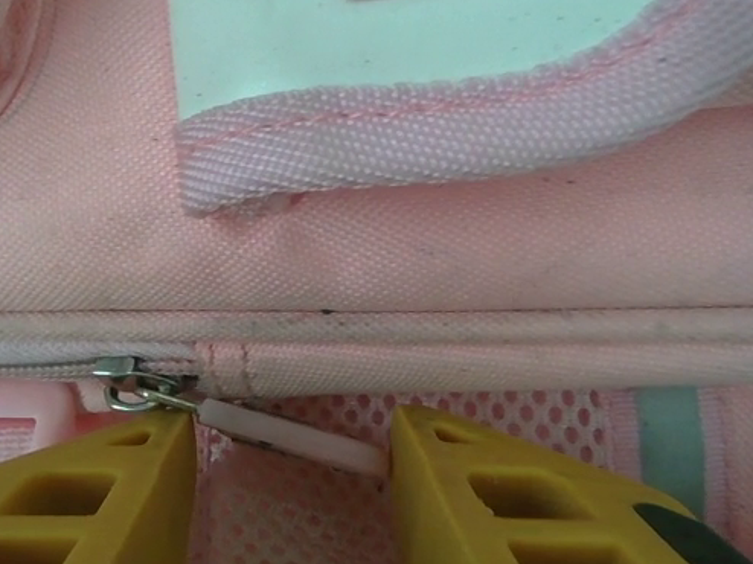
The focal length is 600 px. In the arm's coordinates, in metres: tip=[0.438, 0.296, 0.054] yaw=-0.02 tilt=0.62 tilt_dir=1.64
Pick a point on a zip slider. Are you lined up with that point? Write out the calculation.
Zip slider: at (250, 427)
Going straight down, the gripper lands at: (293, 435)
Error right in the image ≈ -0.005 m
Error up in the image ≈ 0.003 m
Image right, in the arm's axes = (cos(yaw), sin(yaw)) = (cos(-0.02), sin(-0.02)) = (1.000, -0.020)
Image up, in the arm's axes = (-sin(yaw), cos(yaw)) = (0.020, 1.000)
Move = error right · image right + error up · image up = -0.005 · (1.000, -0.020) + 0.003 · (0.020, 1.000) = (-0.005, 0.003) m
New position = tip + move = (0.438, 0.296) + (-0.005, 0.003) = (0.433, 0.299) m
Length of the move = √((-0.005)² + 0.003²) = 0.006 m
Lined up (within 0.02 m)? 0.006 < 0.02, so yes
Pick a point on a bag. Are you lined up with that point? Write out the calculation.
Bag: at (583, 307)
Going straight down, the gripper lands at: (293, 435)
Error right in the image ≈ 0.041 m
Error up in the image ≈ 0.020 m
Image right, in the arm's axes = (cos(yaw), sin(yaw)) = (cos(-0.02), sin(-0.02)) = (1.000, -0.020)
Image up, in the arm's axes = (-sin(yaw), cos(yaw)) = (0.020, 1.000)
Move = error right · image right + error up · image up = 0.041 · (1.000, -0.020) + 0.020 · (0.020, 1.000) = (0.041, 0.019) m
New position = tip + move = (0.438, 0.296) + (0.041, 0.019) = (0.479, 0.315) m
Length of the move = √(0.041² + 0.019²) = 0.045 m
Lined up (within 0.02 m)? 0.045 ≥ 0.02, so no
